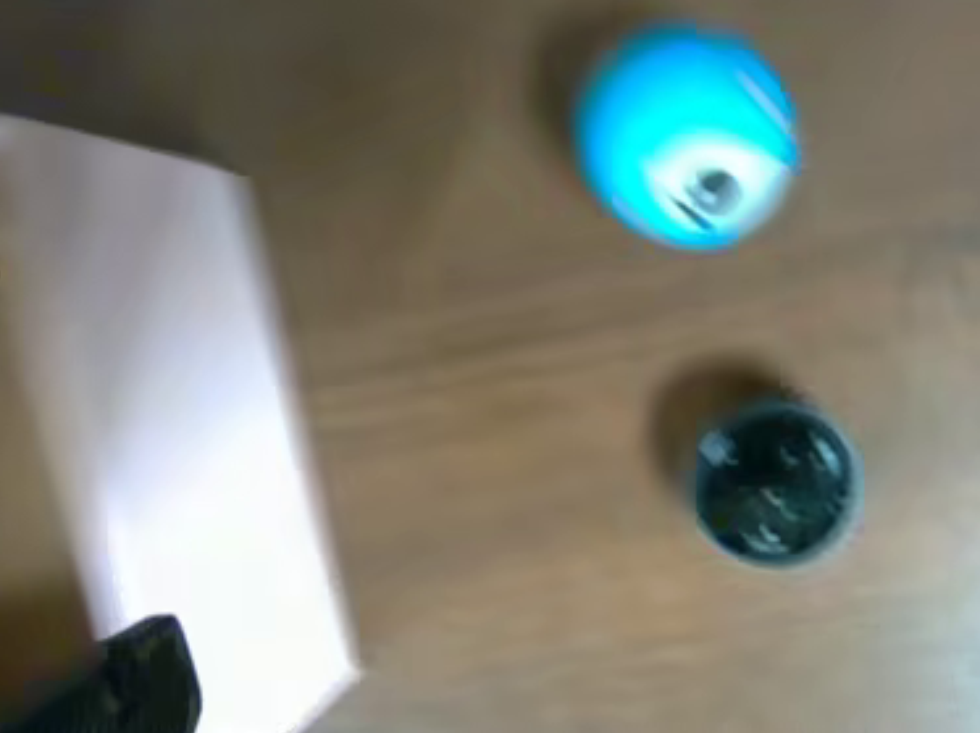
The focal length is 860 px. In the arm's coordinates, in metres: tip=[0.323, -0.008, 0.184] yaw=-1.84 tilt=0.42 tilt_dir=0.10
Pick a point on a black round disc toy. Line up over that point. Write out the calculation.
Black round disc toy: pixel (779, 471)
Going straight down, the gripper lands at: (695, 447)
Error right in the image ≈ 0.025 m
Error up in the image ≈ -0.005 m
Image right, in the arm's axes = (cos(yaw), sin(yaw)) = (cos(-1.84), sin(-1.84)) = (-0.266, -0.964)
Image up, in the arm's axes = (-sin(yaw), cos(yaw)) = (0.964, -0.266)
Move = error right × image right + error up × image up = 0.025 × (-0.266, -0.964) + (-0.005) × (0.964, -0.266) = (-0.011, -0.023) m
New position = tip + move = (0.323, -0.008) + (-0.011, -0.023) = (0.312, -0.031) m
Distance to move = √((-0.011)² + (-0.023)²) = 0.025 m
Already lined up (within 0.02 m)? 0.025 ≥ 0.02, so no
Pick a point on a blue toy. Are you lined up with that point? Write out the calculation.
Blue toy: pixel (684, 109)
Going straight down, the gripper lands at: (695, 447)
Error right in the image ≈ -0.001 m
Error up in the image ≈ 0.094 m
Image right, in the arm's axes = (cos(yaw), sin(yaw)) = (cos(-1.84), sin(-1.84)) = (-0.266, -0.964)
Image up, in the arm's axes = (-sin(yaw), cos(yaw)) = (0.964, -0.266)
Move = error right × image right + error up × image up = -0.001 × (-0.266, -0.964) + 0.094 × (0.964, -0.266) = (0.091, -0.024) m
New position = tip + move = (0.323, -0.008) + (0.091, -0.024) = (0.414, -0.032) m
Distance to move = √(0.091² + (-0.024)²) = 0.094 m
Lined up (within 0.02 m)? 0.094 ≥ 0.02, so no
